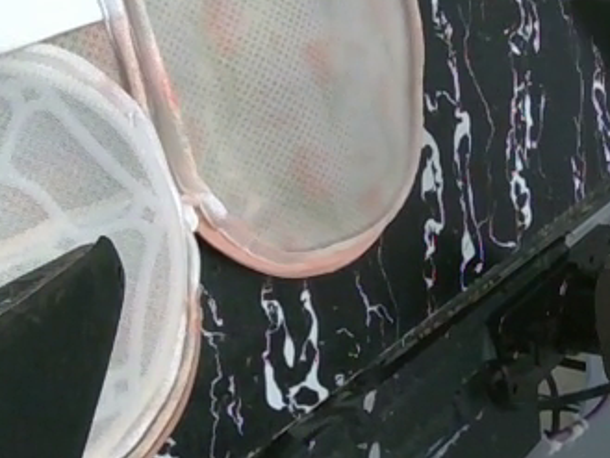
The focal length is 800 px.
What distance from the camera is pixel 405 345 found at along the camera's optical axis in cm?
45.8

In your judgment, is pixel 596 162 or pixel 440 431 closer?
pixel 440 431

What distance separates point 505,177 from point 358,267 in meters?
0.162

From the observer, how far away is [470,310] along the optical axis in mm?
506

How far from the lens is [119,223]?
0.295 meters

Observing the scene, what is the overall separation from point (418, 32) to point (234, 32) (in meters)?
0.138

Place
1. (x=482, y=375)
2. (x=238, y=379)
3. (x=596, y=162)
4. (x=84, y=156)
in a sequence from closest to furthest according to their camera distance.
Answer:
(x=84, y=156), (x=238, y=379), (x=482, y=375), (x=596, y=162)

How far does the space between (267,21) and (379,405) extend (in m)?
0.218

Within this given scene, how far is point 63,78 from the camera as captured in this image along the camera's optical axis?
26.7cm

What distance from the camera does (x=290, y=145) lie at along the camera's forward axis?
36.8cm

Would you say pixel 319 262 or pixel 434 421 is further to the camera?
pixel 434 421

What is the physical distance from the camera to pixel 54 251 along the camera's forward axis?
0.285 metres

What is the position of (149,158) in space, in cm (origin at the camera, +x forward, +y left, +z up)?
(29.3, 5.5, 2.6)

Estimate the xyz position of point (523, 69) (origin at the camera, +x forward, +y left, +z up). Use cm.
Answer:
(54.5, -15.4, 11.1)

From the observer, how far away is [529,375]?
0.555 meters

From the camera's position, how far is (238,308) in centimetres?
36.1

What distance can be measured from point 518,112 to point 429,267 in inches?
5.73

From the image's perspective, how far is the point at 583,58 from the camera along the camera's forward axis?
2.014 feet

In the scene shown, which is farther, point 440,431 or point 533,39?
point 533,39

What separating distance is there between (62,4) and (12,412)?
18.9 cm

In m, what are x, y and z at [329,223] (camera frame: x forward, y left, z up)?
(0.389, -0.012, 0.003)

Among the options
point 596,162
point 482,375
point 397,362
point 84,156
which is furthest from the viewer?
point 596,162

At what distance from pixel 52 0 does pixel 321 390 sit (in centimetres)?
23.0
